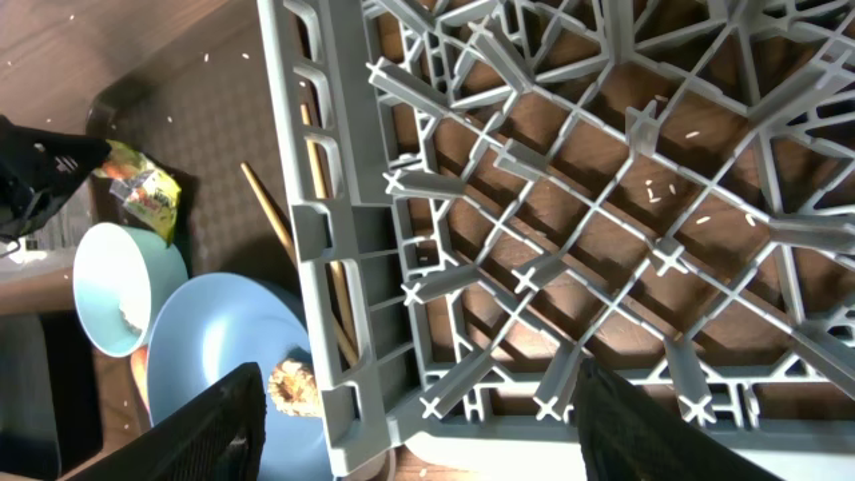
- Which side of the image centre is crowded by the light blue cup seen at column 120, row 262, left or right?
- left
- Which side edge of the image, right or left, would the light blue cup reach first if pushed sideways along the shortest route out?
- left
